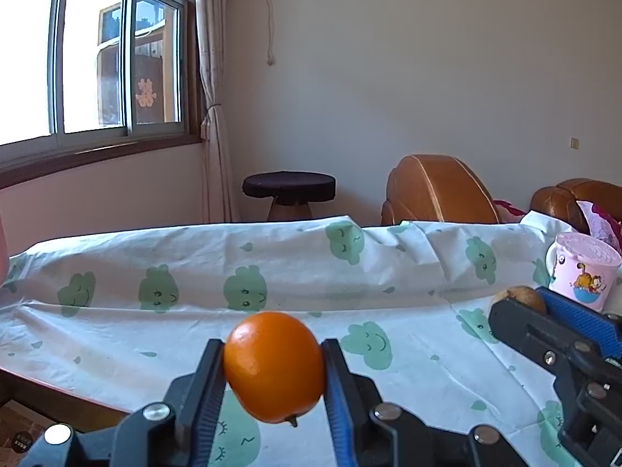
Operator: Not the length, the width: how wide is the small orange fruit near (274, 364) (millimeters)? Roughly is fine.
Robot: 32 millimetres.
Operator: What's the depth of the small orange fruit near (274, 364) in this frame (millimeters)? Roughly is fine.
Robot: 100 millimetres.
